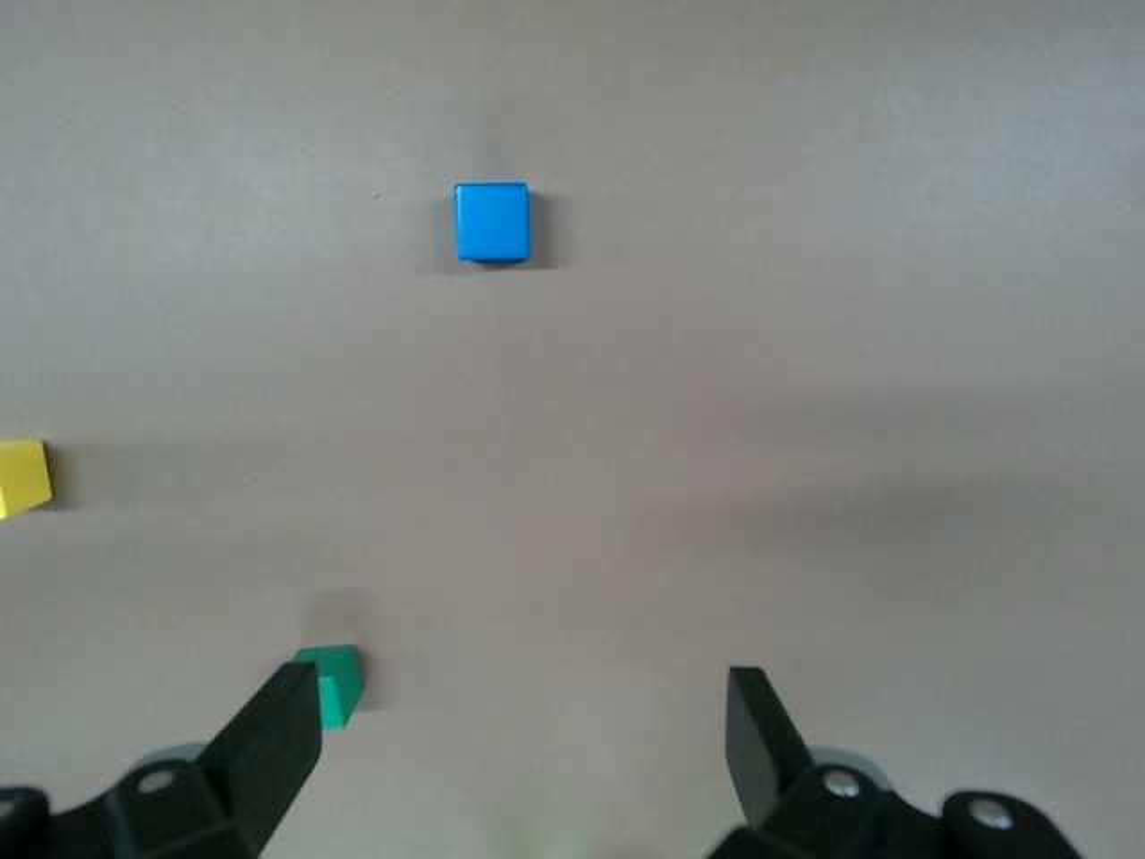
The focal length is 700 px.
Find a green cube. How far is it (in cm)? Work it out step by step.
Pixel: (340, 671)
Opposite edges: (322, 649), (350, 714)
Size in pixels = sqrt((350 - 322)**2 + (714 - 649)**2) = 71 px
Real size ~ 5.9 cm
Depth = focal length * real size / size in pixels = 700 * 5.9 / 71 = 58.2 cm
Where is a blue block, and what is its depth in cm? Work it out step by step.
Pixel: (491, 206)
Opposite edges: (492, 183), (492, 262)
Size in pixels = 262 - 183 = 79 px
Real size ~ 5.1 cm
Depth = focal length * real size / size in pixels = 700 * 5.1 / 79 = 45.2 cm
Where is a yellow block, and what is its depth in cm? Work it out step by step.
Pixel: (25, 487)
Opposite edges: (25, 441), (25, 509)
Size in pixels = 509 - 441 = 68 px
Real size ~ 5.3 cm
Depth = focal length * real size / size in pixels = 700 * 5.3 / 68 = 54.6 cm
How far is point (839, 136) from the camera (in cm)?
49.9
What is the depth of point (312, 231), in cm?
51.4
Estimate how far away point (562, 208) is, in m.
0.511
